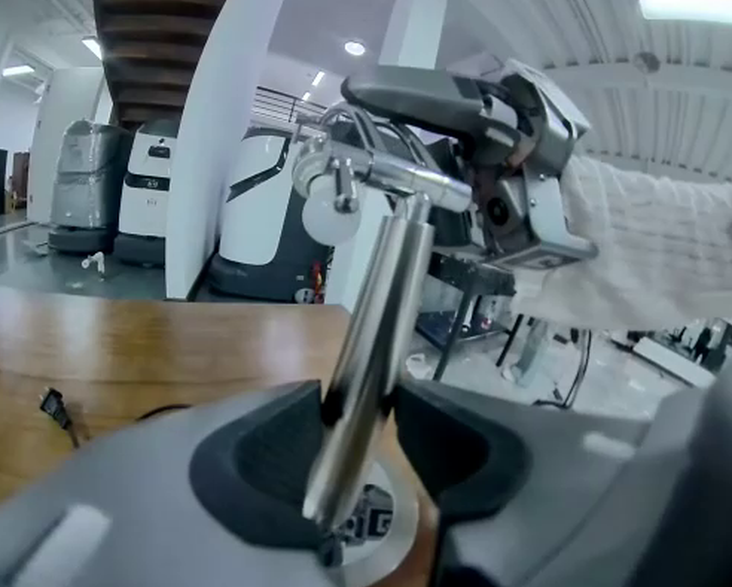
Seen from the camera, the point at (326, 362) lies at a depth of 13.3 inches.
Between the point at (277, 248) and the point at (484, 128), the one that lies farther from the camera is the point at (277, 248).
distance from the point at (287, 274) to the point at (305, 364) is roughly 41.2 inches
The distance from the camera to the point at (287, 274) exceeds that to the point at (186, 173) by 22.3 inches.
